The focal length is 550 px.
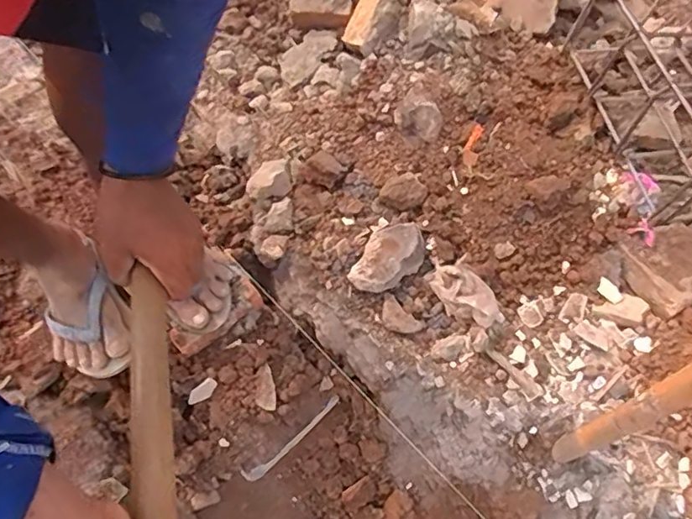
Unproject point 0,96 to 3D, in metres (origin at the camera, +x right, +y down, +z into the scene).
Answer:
(-0.684, -0.323, 1.153)

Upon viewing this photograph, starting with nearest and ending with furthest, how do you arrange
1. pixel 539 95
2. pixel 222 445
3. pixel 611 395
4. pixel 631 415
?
pixel 631 415 → pixel 611 395 → pixel 222 445 → pixel 539 95

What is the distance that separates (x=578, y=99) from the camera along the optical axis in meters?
0.963

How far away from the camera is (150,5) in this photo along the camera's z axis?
42.0cm

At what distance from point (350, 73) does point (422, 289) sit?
1.466 feet

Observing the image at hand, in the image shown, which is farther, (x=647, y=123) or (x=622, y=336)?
(x=647, y=123)

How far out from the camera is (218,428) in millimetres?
913

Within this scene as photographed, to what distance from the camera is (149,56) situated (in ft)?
1.461

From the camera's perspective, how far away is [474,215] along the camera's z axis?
0.926 m

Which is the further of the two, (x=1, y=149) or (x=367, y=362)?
(x=1, y=149)

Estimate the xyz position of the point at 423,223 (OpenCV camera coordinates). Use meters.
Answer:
(0.135, -0.062, 0.952)

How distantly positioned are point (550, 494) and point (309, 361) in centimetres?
45.6

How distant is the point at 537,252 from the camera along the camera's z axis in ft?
2.980

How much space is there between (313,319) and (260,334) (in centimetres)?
9.7

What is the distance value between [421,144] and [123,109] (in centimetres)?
62.6

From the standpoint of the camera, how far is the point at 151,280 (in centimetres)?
53.8

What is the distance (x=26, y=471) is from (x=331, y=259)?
61.5cm

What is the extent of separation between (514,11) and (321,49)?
0.394 metres

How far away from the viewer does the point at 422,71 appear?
1.036 meters

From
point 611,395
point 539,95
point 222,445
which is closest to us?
point 611,395

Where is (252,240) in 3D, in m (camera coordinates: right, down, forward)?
(-0.172, -0.035, 1.041)

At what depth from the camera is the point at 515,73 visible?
1.040m

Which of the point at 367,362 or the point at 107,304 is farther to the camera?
the point at 367,362
